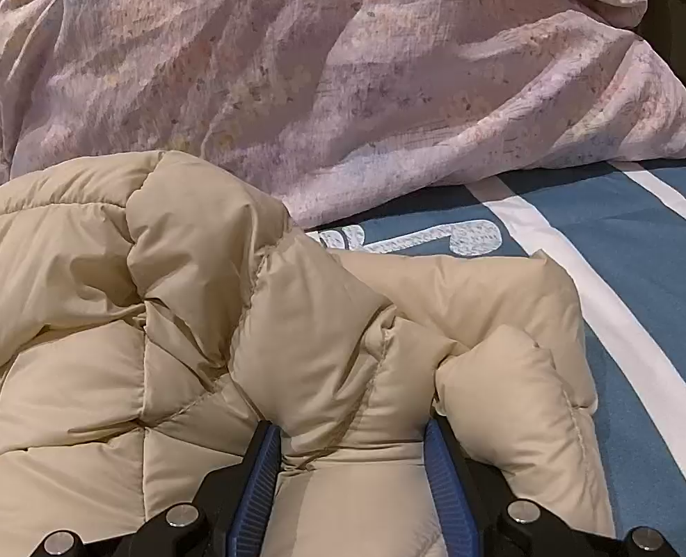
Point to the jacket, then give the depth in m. (90, 362), 0.099 m
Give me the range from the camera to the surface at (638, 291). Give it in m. 0.183
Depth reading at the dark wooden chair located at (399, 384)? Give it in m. not visible
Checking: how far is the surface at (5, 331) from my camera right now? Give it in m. 0.101
